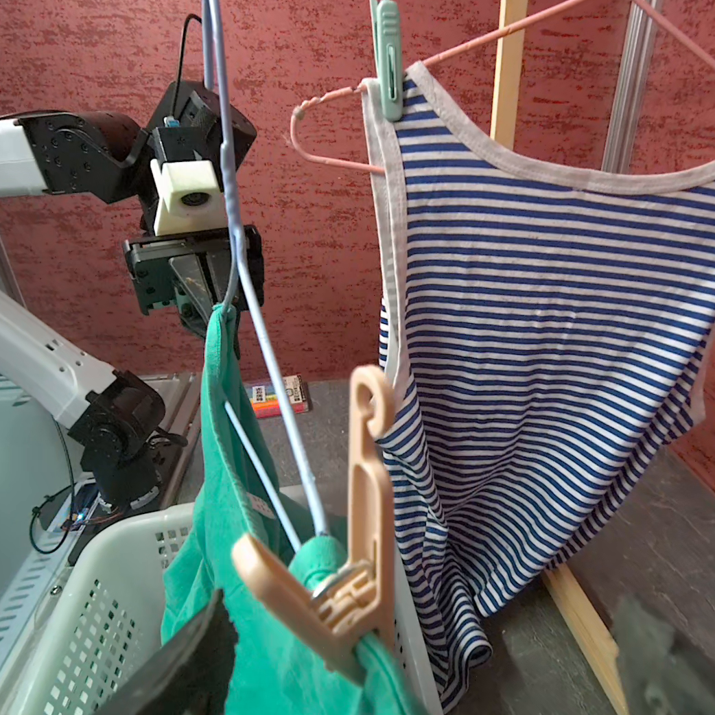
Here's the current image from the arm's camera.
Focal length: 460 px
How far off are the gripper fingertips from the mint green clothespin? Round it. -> 12 in
